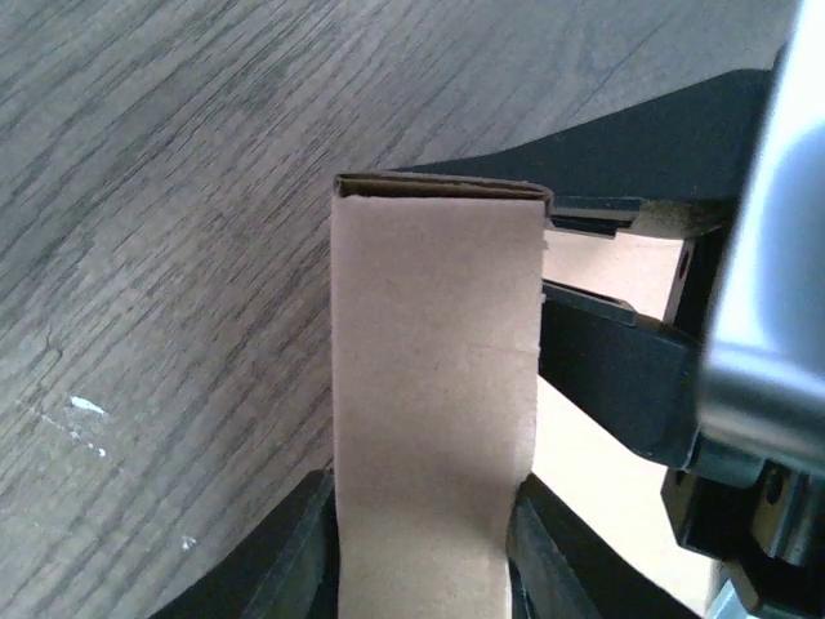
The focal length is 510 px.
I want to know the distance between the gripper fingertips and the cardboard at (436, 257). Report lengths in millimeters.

~48 millimeters

